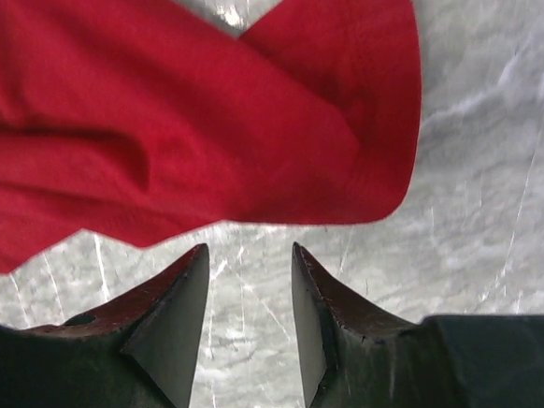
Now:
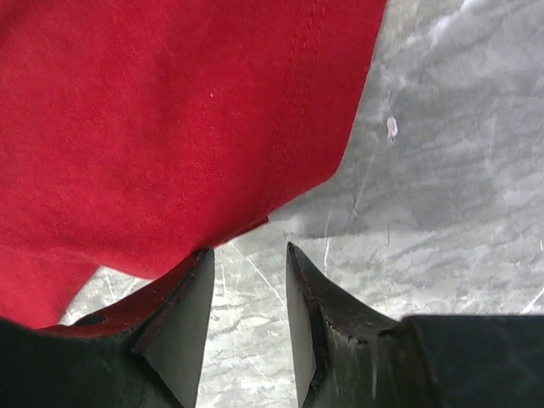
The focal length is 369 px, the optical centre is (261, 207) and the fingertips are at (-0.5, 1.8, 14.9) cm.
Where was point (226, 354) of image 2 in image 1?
[242, 380]
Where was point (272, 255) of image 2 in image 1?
[281, 300]
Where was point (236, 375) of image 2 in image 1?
[249, 401]
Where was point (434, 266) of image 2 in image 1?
[401, 311]
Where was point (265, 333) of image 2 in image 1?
[274, 363]
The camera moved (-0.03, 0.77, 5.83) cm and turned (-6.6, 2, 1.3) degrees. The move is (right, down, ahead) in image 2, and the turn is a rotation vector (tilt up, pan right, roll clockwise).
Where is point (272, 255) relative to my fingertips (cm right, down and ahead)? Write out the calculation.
Same point in image 1: (281, 300)
Lens distortion: small
Corrected for the turn = (281, 300) rotated by (6.6, -2, -1.3) degrees = (269, 255)
Shift in x = 269 - 272 = -3 px, too small to triangulate
Depth by eye: about 16.7 cm
Right of the camera = (x - centre x) * depth / focal length = (272 - 261) * 16.7 / 369 = 0.5 cm
Down from the camera = (y - centre y) * depth / focal length = (255 - 207) * 16.7 / 369 = 2.2 cm
From the fingertips = (right, down, depth) - fingertips = (0.5, 2.2, 16.7) - (-0.5, 1.8, 14.9) = (1.0, 0.4, 1.8) cm
Between the fingers? maybe
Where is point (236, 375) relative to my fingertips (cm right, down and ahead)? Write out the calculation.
Same point in image 1: (249, 401)
Lens distortion: small
Corrected for the turn = (249, 401) rotated by (6.6, -2, -1.3) degrees = (241, 350)
Shift in y = 350 - 375 = -25 px
Pixels from centre = 350 - 207 = 143 px
Depth = (focal length * move down - pixels from centre * move ahead) / shift = (369 * 0.77 - 143 * 5.83) / (-25) = (284.13 - 833.69) / (-25) = -549.56 / (-25) = 22.0 cm
Right of the camera = (x - centre x) * depth / focal length = (236 - 261) * 22.0 / 369 = -1.5 cm
Down from the camera = (y - centre y) * depth / focal length = (375 - 207) * 22.0 / 369 = 10.0 cm
From the fingertips = (right, down, depth) - fingertips = (-1.5, 10.0, 22.0) - (-0.5, 1.8, 14.9) = (-1.0, 8.2, 7.1) cm
Between the fingers? no
